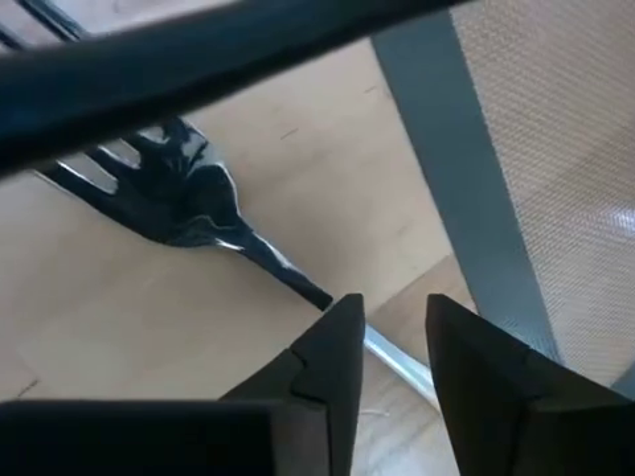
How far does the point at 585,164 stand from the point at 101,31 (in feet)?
0.434

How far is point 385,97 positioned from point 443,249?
43 millimetres

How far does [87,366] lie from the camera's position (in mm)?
91

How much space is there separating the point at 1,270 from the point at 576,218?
148 millimetres

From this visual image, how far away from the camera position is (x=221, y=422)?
0.036 metres

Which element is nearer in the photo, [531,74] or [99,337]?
[99,337]

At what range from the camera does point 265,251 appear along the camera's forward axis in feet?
0.324

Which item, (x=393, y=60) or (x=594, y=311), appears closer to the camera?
(x=393, y=60)

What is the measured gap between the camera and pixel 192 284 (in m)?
0.095

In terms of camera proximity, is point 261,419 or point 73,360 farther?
point 73,360

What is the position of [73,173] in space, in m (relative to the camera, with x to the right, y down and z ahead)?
(-0.044, -0.012, 0.083)

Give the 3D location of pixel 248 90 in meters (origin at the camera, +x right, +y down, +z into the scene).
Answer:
(-0.014, -0.030, 0.090)

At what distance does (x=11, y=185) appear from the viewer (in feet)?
0.263

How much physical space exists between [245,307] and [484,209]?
0.070 metres

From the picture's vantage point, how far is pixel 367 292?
4.32 inches

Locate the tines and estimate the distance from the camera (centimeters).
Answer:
(183, 198), 9.0 centimeters

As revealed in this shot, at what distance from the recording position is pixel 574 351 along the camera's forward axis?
142 millimetres

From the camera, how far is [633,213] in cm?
13.9
